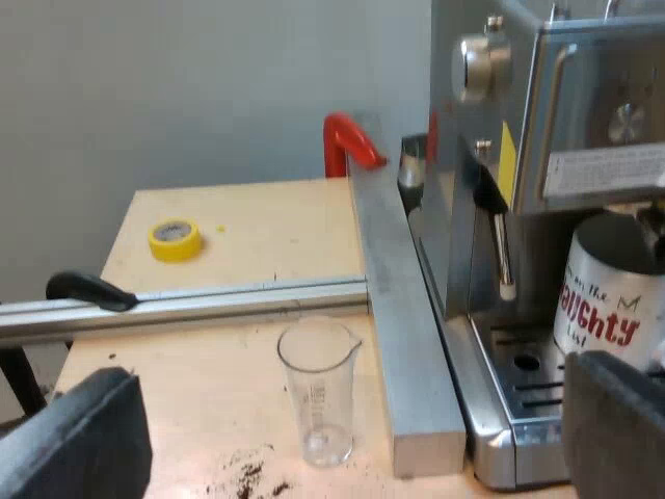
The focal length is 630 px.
| distance from camera to the red clamp at column 347, row 143 (inches) | 30.6 |
| distance the red clamp at column 347, row 143 to the thick metal bar at column 407, row 322 (inches) | 12.6 |
| estimated depth of the thick metal bar at column 407, row 322 (inches) | 20.9 |
| shallower of the thin rail at column 208, row 304 and the white mug at column 610, row 312 | white mug |
| camera-to-steel espresso machine at column 540, row 134 distance (inches) | 12.0 |
| pixel column 4, row 412 rearward offset from pixel column 606, row 412 (inches) | 21.4 |
